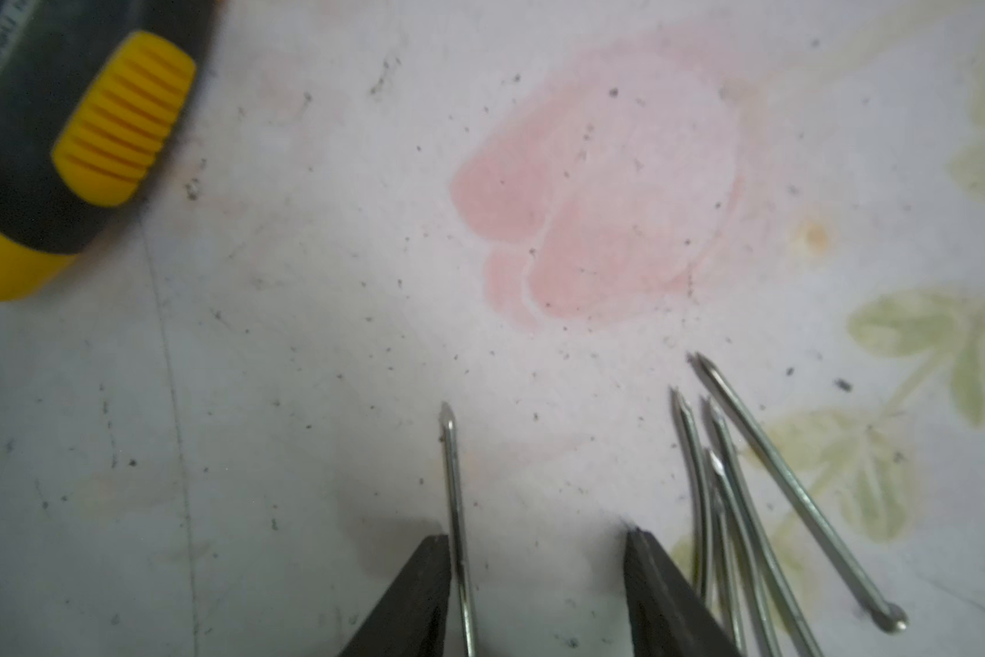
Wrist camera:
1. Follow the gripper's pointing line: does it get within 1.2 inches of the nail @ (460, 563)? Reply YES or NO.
YES
